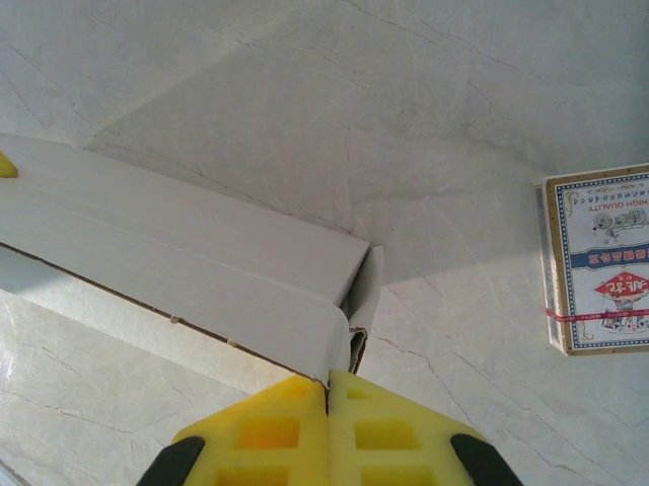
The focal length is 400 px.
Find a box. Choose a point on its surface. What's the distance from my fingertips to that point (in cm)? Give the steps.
Where the fingertips would meet: at (326, 394), depth ≈ 9.3 cm
Box: at (593, 223), depth ≈ 18.7 cm
Forward = object depth - fingertip depth = 18.7 - 9.3 = 9.4 cm
Right of the fingertips ≈ 12.8 cm
Down from the fingertips ≈ -4.5 cm
Straight-line distance = sqrt(forward^2 + right^2 + down^2) = sqrt(9.4^2 + 12.8^2 + (-4.5)^2) = 16.5 cm
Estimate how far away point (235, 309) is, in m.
0.095
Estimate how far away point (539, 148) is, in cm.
20.6
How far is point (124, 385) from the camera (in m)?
0.259
